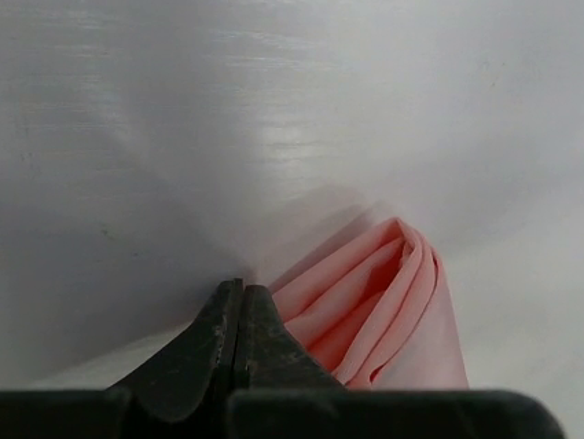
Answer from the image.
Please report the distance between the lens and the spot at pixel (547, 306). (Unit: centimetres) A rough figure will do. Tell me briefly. In camera coordinates, the spot at pixel (547, 306) has a depth of 28 cm.
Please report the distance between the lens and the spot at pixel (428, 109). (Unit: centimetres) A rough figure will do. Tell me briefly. In camera coordinates, the spot at pixel (428, 109) has a depth of 16 cm.
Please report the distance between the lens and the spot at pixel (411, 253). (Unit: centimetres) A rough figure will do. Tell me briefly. In camera coordinates, the spot at pixel (411, 253) has a depth of 16 cm.
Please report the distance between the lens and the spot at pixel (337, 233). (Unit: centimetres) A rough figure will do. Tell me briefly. In camera coordinates, the spot at pixel (337, 233) has a depth of 16 cm.
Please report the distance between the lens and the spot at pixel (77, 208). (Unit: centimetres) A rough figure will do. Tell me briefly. In camera coordinates, the spot at pixel (77, 208) has a depth of 11 cm.
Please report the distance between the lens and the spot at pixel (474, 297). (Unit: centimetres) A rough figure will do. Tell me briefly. In camera coordinates, the spot at pixel (474, 297) has a depth of 23 cm.
